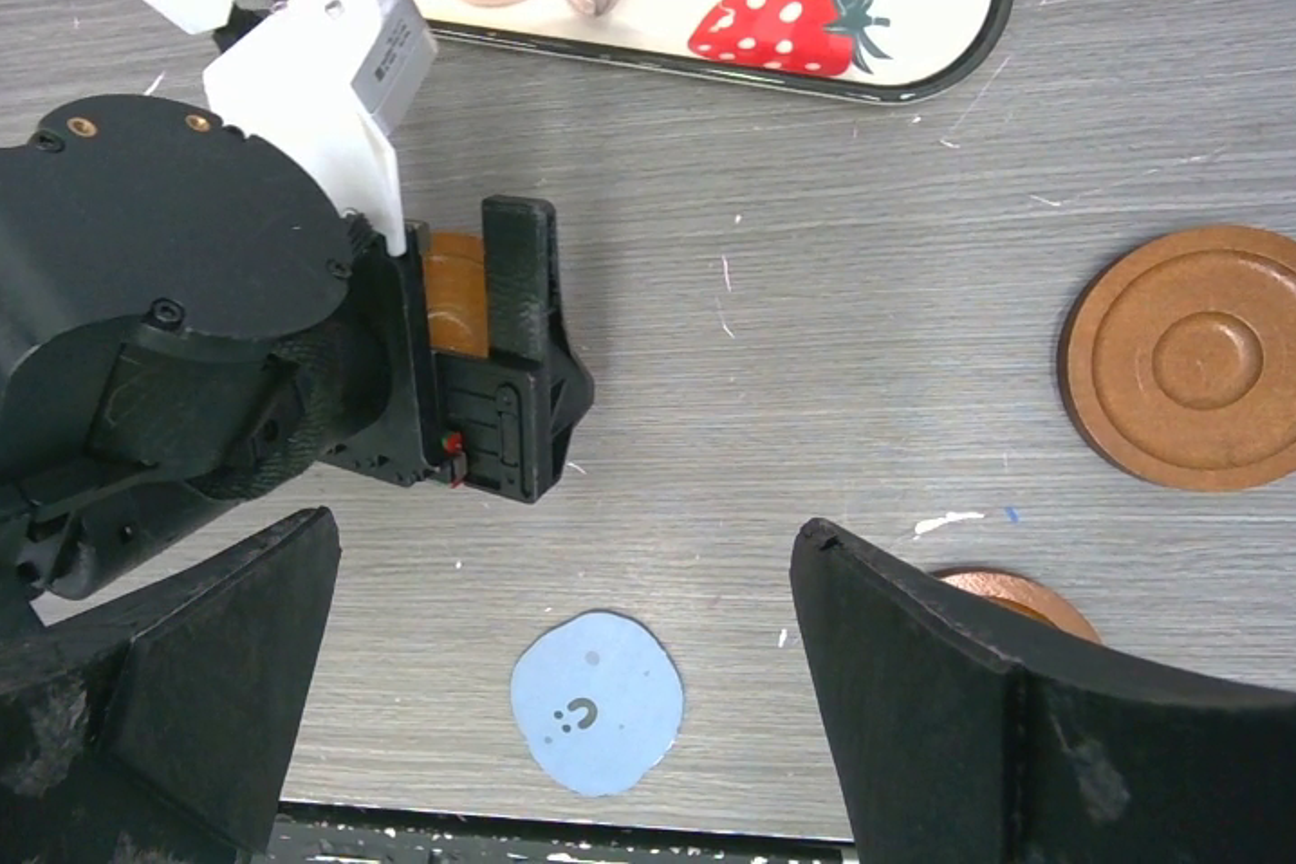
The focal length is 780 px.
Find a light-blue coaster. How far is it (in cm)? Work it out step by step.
Pixel: (598, 697)
Edge pixels: (536, 641), (658, 762)
Size in pixels = √((658 - 536)² + (762 - 641)²) = 172 px
Real size ≈ 8.2 cm
Depth = focal length × real size / size in pixels = 780 × 8.2 / 172 = 37.2 cm
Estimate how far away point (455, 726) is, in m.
0.391
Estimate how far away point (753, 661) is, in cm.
36.6
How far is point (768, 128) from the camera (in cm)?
35.3
